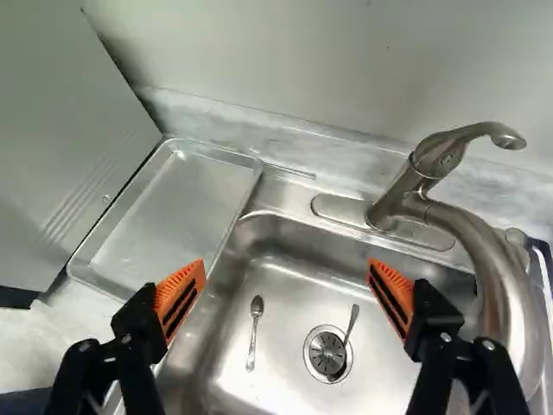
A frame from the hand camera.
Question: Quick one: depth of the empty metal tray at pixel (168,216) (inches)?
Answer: 15.2

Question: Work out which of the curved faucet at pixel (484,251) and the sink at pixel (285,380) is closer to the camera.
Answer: curved faucet

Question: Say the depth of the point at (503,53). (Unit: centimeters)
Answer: 21.1

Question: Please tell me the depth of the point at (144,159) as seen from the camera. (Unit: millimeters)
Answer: 421

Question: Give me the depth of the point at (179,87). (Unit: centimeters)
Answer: 39.2

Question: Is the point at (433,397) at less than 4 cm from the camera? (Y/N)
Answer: N

